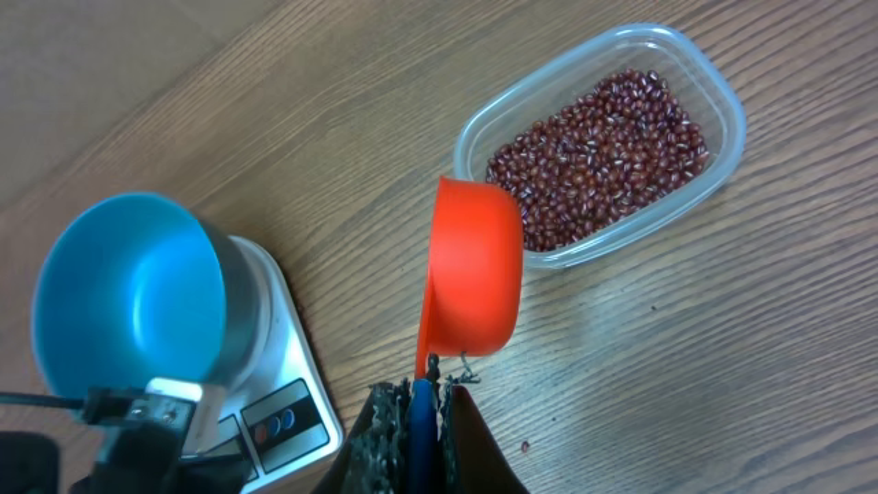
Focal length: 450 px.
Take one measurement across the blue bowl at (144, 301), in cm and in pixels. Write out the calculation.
Real size ≈ 16.8 cm
Edge pixels: (34, 301), (254, 282)
Size in the image = √((254 − 34)² + (301 − 282)²) = 221 px
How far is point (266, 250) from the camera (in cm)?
41.7
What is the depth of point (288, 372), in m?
0.361
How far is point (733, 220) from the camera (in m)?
0.296
